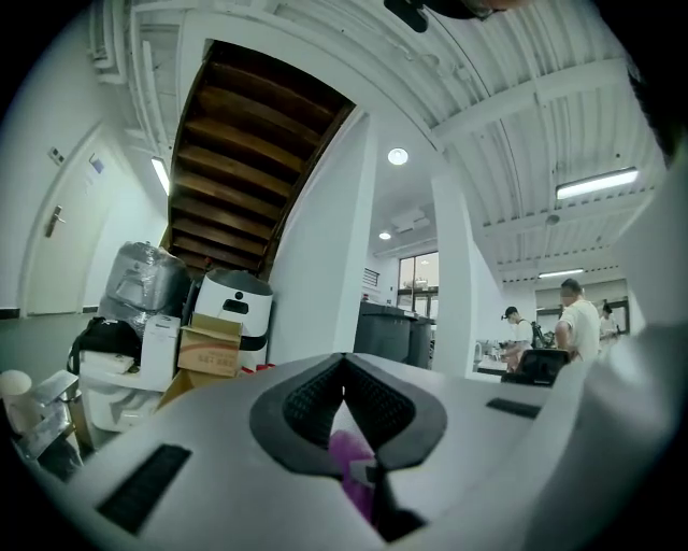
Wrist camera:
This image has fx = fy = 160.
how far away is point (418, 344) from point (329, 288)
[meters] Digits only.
1.06
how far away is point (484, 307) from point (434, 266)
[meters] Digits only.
2.72
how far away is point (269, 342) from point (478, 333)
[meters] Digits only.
5.34
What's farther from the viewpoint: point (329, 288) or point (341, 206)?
point (341, 206)
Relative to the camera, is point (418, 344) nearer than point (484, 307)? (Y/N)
Y
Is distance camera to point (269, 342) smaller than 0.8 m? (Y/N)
N
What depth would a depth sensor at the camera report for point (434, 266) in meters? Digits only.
6.18
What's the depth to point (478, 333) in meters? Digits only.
3.74
